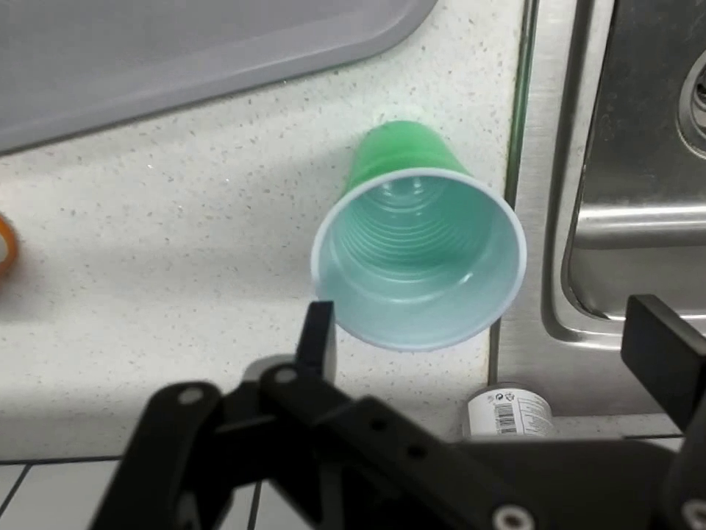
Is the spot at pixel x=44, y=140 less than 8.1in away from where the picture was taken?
no
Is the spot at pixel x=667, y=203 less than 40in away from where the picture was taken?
yes
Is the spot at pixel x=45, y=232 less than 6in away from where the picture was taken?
no
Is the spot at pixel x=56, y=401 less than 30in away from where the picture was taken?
yes
